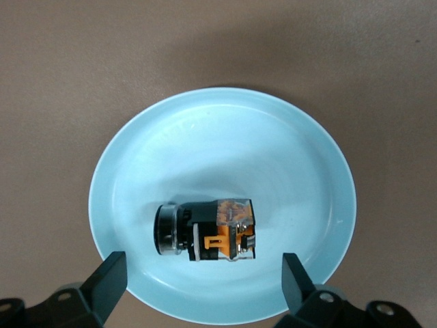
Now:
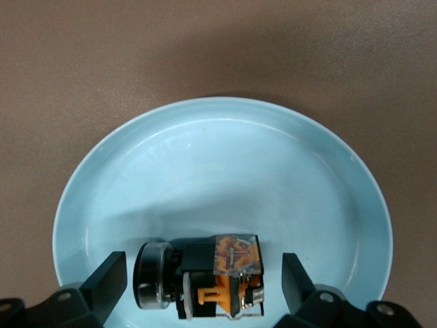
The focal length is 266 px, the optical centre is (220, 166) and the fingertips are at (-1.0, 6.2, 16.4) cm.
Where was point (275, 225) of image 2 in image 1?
[265, 191]
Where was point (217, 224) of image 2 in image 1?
[219, 190]
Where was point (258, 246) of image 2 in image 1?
[251, 206]
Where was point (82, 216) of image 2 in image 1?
[110, 183]
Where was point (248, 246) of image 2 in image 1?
[244, 207]
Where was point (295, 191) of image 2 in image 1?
[282, 164]
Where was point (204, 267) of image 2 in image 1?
[209, 220]
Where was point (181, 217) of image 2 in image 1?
[190, 184]
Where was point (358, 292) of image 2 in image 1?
[330, 247]
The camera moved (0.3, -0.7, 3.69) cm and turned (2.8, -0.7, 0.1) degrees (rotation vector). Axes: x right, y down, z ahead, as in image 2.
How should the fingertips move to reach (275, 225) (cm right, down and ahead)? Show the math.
In image 1: (265, 191)
Lens distortion: small
Without the rotation = (265, 191) rotated by (-2.8, 0.7, -0.1) degrees = (269, 204)
Shift in y = 204 - 225 = -21 px
Pixels from centre = 204 - 166 = 38 px
Depth = (focal length * move down - pixels from centre * move ahead) / shift = (266 * (-0.7) - 38 * 3.69) / (-21) = (-186.2 - 140.22) / (-21) = -326.42 / (-21) = 15.5 cm
Right of the camera = (x - centre x) * depth / focal length = (275 - 220) * 15.5 / 266 = 3.2 cm
Down from the camera = (y - centre y) * depth / focal length = (225 - 166) * 15.5 / 266 = 3.4 cm
From the fingertips = (right, down, depth) - fingertips = (3.2, 3.4, 15.5) - (-1.0, 6.2, 16.4) = (4.2, -2.8, -0.9) cm
Would closing now pinch that exact spot? no
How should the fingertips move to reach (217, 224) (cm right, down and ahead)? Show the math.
In image 1: (219, 190)
Lens distortion: small
Without the rotation = (219, 190) rotated by (-2.8, 0.7, -0.1) degrees = (222, 203)
Shift in y = 203 - 224 = -21 px
Pixels from centre = 203 - 166 = 37 px
Depth = (focal length * move down - pixels from centre * move ahead) / shift = (266 * (-0.7) - 37 * 3.69) / (-21) = (-186.2 - 136.53) / (-21) = -322.73 / (-21) = 15.4 cm
Right of the camera = (x - centre x) * depth / focal length = (217 - 220) * 15.4 / 266 = -0.2 cm
Down from the camera = (y - centre y) * depth / focal length = (224 - 166) * 15.4 / 266 = 3.4 cm
From the fingertips = (right, down, depth) - fingertips = (-0.2, 3.4, 15.4) - (-1.0, 6.2, 16.4) = (0.8, -2.8, -1.0) cm
Would closing now pinch that exact spot? no
